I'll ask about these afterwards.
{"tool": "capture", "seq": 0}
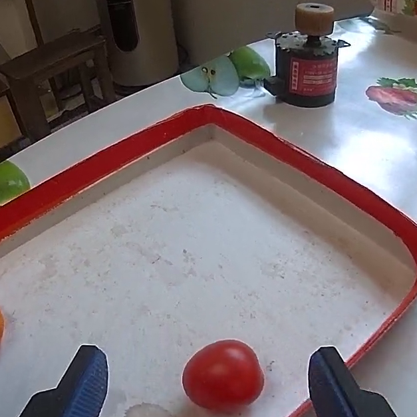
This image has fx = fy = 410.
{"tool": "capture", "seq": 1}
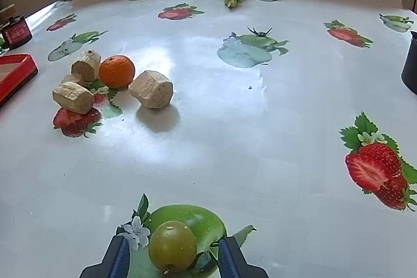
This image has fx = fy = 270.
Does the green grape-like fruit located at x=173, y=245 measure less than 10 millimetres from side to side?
No

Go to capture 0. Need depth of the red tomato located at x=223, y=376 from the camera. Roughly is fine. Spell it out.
One hundred sixty-three millimetres

